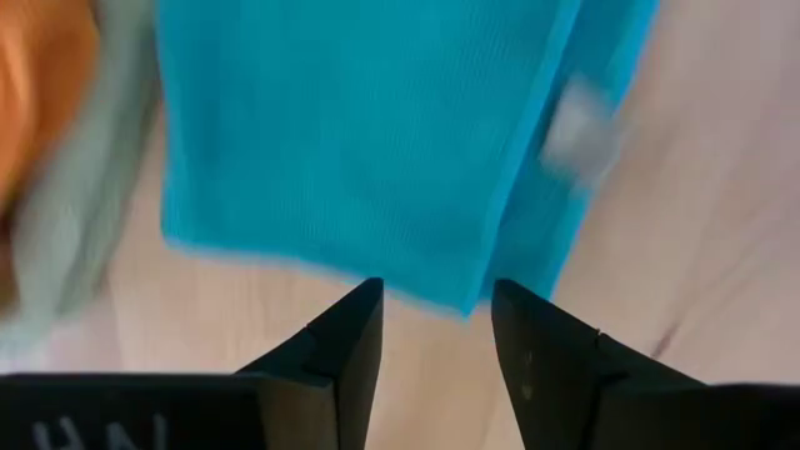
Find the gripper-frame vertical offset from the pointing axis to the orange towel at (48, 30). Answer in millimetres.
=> up by 69 millimetres
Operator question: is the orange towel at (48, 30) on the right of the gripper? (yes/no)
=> no
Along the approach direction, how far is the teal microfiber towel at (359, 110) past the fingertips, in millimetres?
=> 42 millimetres
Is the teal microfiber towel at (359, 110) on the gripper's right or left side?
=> left
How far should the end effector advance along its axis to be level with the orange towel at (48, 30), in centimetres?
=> 2.5 centimetres
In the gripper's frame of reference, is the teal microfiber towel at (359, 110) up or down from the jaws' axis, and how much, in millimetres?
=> up by 47 millimetres
